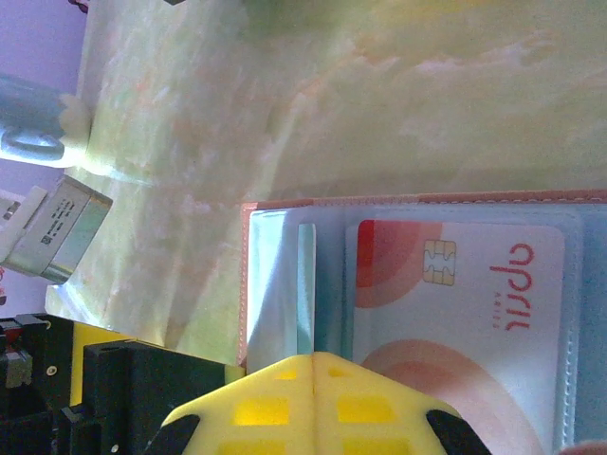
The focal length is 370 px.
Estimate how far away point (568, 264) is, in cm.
8.6
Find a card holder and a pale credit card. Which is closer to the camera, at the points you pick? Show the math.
Card holder: at (277, 313), depth ≈ 14.3 cm
Pale credit card: at (458, 310), depth ≈ 10.1 cm
Compare the depths: 10.1 < 14.3
Closer to the camera: pale credit card
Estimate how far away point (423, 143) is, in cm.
12.6
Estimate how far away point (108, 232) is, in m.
0.347
